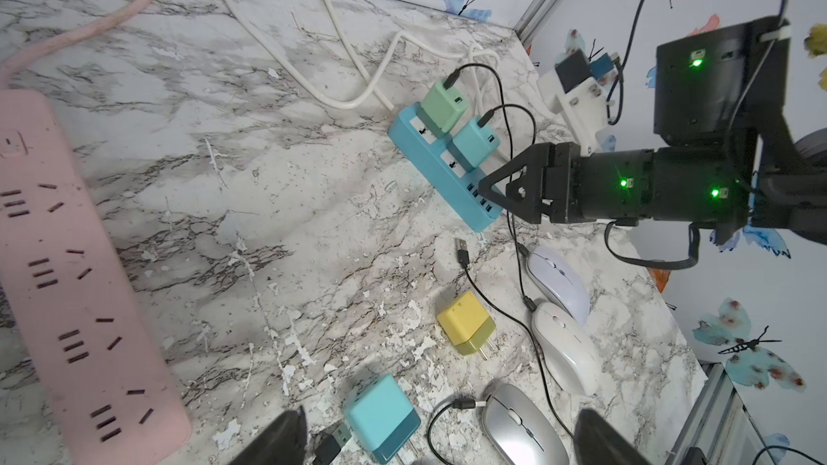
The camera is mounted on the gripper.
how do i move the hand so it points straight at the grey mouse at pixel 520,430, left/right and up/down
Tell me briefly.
That's 79 mm right and 189 mm down.
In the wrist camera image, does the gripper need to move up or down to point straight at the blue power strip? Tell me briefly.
Camera frame says up.
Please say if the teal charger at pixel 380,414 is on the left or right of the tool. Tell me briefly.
Left, no doubt.
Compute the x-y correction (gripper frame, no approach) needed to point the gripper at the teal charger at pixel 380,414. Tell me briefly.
It's 39 mm left and 124 mm down.
